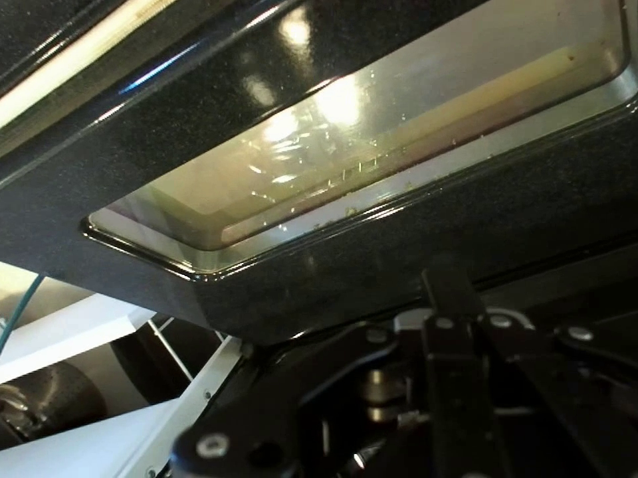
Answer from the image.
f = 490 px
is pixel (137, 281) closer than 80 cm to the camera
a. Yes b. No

a.

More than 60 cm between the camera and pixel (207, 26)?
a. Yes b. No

b.

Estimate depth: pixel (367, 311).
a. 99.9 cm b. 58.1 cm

b.

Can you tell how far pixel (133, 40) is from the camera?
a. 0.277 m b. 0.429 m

a.

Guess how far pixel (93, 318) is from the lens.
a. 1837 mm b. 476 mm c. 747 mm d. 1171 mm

c.

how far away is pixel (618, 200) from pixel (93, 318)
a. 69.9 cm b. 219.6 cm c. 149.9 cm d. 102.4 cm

a.

